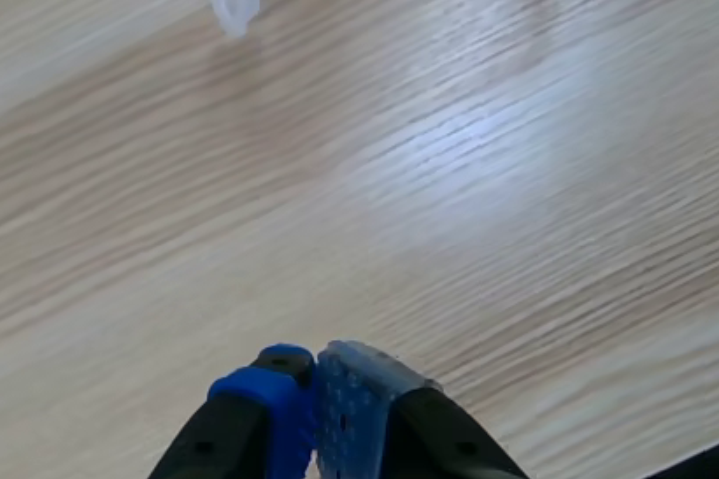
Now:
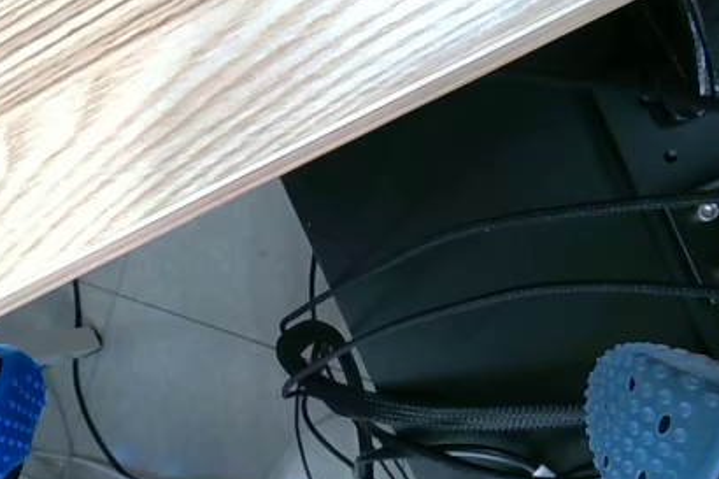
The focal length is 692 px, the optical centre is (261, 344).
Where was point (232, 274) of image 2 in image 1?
out of view
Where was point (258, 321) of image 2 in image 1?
out of view
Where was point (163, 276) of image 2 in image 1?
out of view
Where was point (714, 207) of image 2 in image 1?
out of view
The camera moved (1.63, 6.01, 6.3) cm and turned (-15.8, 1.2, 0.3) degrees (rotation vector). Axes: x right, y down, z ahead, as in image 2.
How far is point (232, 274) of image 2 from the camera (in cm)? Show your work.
Match in image 1: out of view, so can't triangulate
Depth by eye: about 90.7 cm
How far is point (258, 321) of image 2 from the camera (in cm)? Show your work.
Match in image 1: out of view, so can't triangulate
Depth by eye: about 90.7 cm
